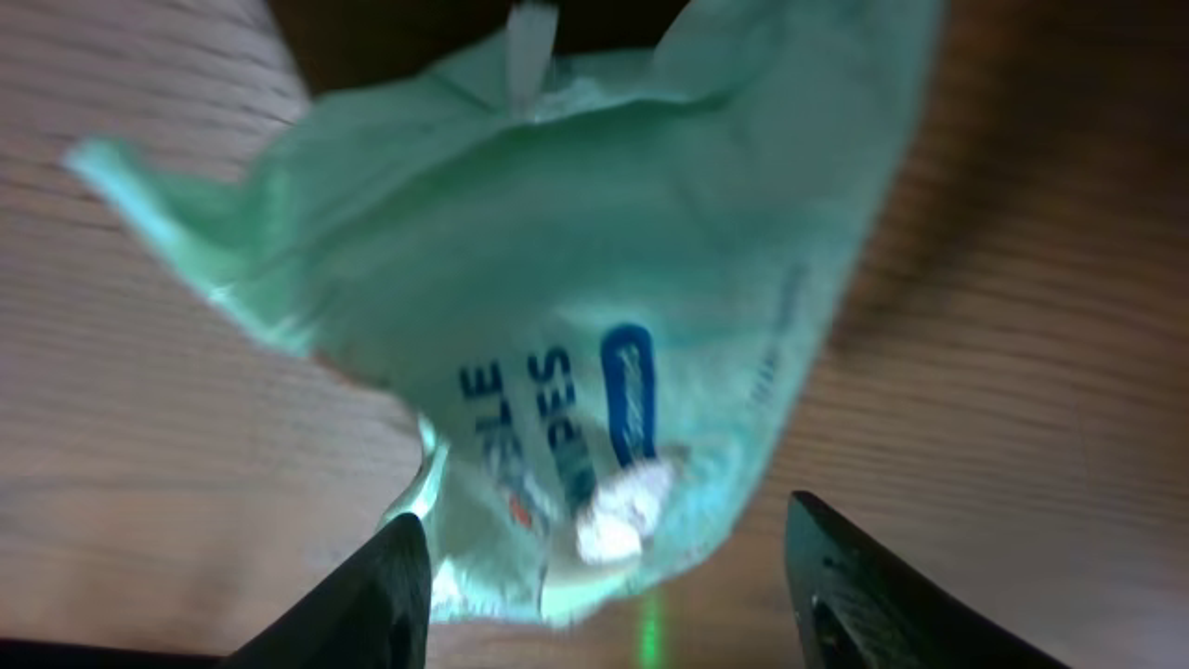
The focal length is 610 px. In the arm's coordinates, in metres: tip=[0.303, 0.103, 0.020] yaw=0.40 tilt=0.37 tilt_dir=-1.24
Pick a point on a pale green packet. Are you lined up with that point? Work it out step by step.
Pale green packet: at (547, 238)
Where the gripper would land: (594, 398)
Error right in the image ≈ -0.006 m
Error up in the image ≈ 0.046 m
Image right, in the arm's axes = (cos(yaw), sin(yaw)) = (cos(0.40), sin(0.40)) = (0.921, 0.389)
Image up, in the arm's axes = (-sin(yaw), cos(yaw)) = (-0.389, 0.921)
Move = error right · image right + error up · image up = -0.006 · (0.921, 0.389) + 0.046 · (-0.389, 0.921) = (-0.023, 0.040) m
Goal = tip + move = (0.303, 0.103) + (-0.023, 0.040) = (0.280, 0.143) m
Distance to move = √((-0.023)² + 0.040²) = 0.046 m
Lined up (within 0.02 m)? 0.046 ≥ 0.02, so no
